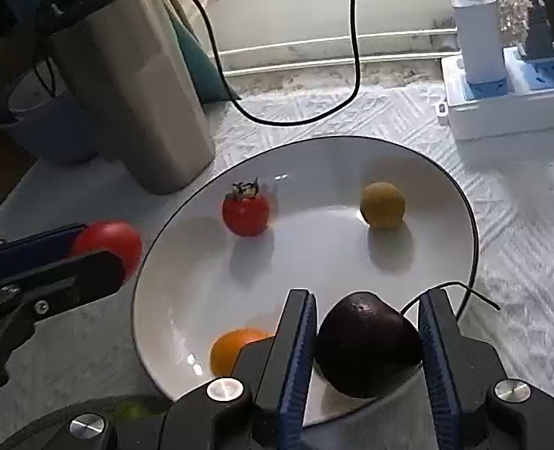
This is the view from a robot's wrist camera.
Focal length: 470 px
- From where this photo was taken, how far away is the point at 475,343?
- Estimated at 9.2 cm.
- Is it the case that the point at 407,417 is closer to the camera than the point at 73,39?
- yes
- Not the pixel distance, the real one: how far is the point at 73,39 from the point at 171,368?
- Best guess: 20.1 cm.
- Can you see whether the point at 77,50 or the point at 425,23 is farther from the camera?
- The point at 425,23 sits farther back.
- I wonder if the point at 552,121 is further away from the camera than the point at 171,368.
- yes
